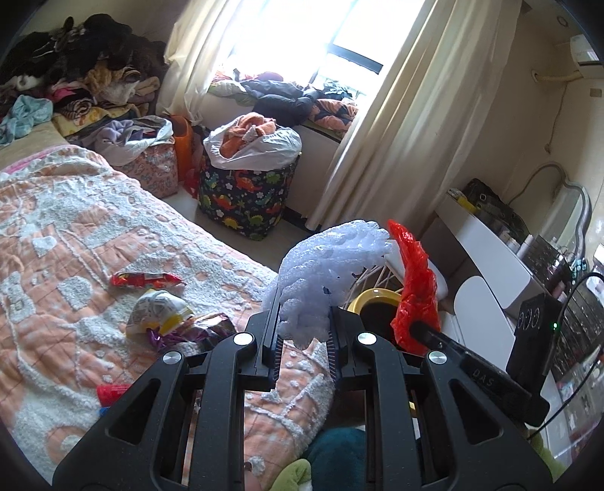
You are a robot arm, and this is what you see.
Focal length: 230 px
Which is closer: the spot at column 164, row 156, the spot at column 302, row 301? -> The spot at column 302, row 301 is closest.
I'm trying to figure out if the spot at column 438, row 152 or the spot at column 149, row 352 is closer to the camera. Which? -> The spot at column 149, row 352, I think.
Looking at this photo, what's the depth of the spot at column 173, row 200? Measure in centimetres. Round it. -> Close to 126 centimeters.
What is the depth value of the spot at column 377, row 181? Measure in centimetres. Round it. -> Its depth is about 123 centimeters.
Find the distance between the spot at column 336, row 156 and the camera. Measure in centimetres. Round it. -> 123 centimeters or so.
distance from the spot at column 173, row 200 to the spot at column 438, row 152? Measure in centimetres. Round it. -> Looks like 156 centimeters.
